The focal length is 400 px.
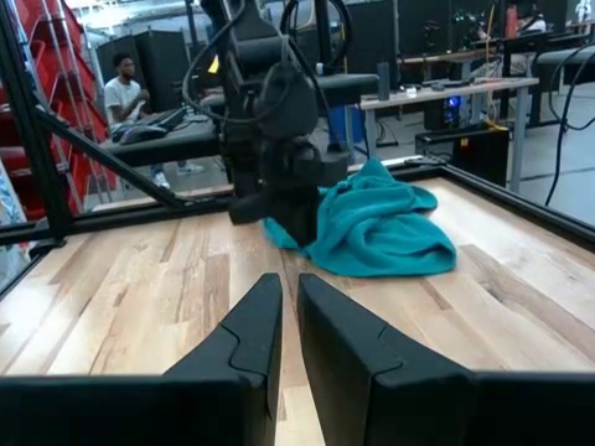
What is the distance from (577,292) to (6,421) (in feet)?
1.58

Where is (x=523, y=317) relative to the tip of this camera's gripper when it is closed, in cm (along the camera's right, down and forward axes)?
(20.5, 6.7, 27.5)

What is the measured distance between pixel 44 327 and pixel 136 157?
71.0cm

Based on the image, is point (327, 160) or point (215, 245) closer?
point (327, 160)

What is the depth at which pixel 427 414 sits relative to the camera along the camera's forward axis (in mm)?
45

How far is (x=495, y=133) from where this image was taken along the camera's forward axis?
3.01 metres

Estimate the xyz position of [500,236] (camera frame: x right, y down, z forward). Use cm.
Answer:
(26.2, 1.7, 54.9)

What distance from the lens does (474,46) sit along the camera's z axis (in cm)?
335.8

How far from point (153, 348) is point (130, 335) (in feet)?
0.14

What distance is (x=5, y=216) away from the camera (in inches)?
101.12

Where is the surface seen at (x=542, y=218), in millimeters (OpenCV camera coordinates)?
(326, -6, 570)

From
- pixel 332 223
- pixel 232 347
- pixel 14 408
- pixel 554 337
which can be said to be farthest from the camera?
pixel 332 223

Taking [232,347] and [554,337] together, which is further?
[554,337]

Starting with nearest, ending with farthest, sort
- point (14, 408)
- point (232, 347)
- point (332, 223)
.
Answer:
point (14, 408) < point (232, 347) < point (332, 223)

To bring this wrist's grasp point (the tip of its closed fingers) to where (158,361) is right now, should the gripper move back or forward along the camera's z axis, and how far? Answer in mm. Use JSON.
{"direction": "forward", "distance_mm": 260}

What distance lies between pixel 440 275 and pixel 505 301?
0.242 feet

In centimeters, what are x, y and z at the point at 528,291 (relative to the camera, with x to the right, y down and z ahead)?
(22.9, 6.9, 42.2)

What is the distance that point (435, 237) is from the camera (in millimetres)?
520

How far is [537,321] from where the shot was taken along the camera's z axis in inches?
14.86

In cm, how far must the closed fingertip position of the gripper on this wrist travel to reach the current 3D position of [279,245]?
47.4

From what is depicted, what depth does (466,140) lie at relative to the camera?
9.854 ft

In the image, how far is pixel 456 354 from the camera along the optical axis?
13.62 inches

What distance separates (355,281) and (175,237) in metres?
0.35

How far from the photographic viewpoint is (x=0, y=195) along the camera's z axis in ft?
8.31

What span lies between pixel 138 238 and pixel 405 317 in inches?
19.39

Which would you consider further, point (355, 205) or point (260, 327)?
point (355, 205)

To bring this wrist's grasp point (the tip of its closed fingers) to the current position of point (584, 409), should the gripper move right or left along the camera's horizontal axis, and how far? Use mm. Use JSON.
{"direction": "right", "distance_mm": 26}
